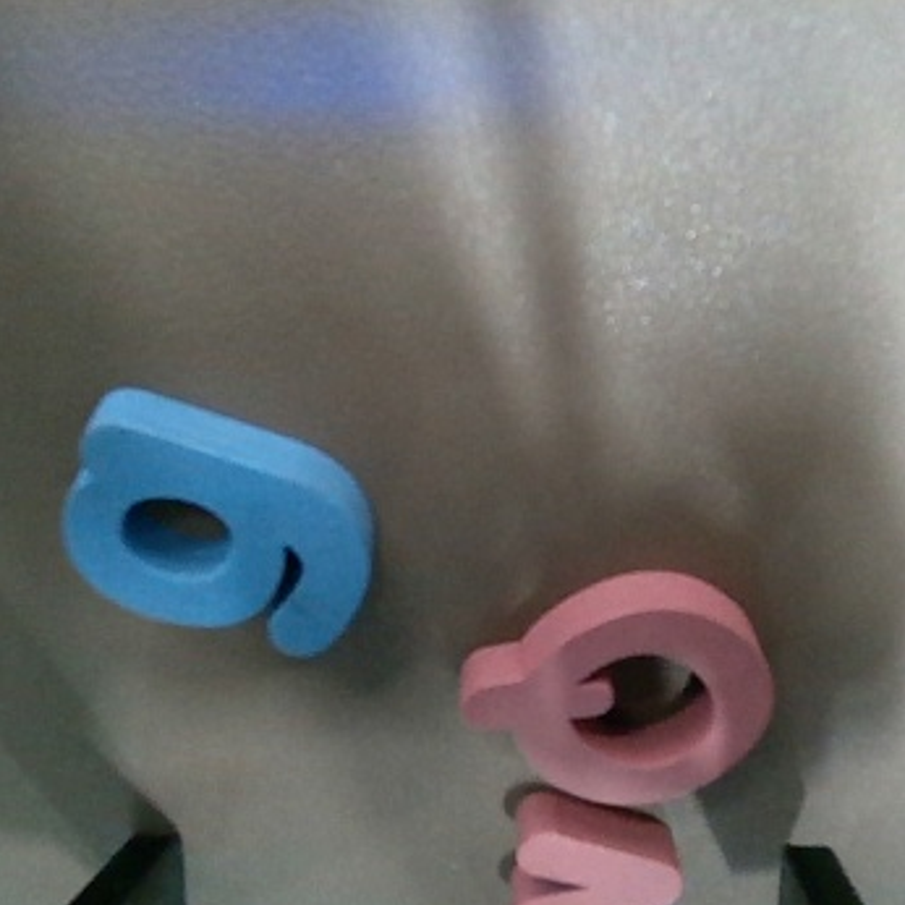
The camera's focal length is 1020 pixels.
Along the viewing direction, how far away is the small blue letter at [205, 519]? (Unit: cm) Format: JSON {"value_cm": 11.3}
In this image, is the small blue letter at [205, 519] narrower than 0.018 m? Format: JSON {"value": false}
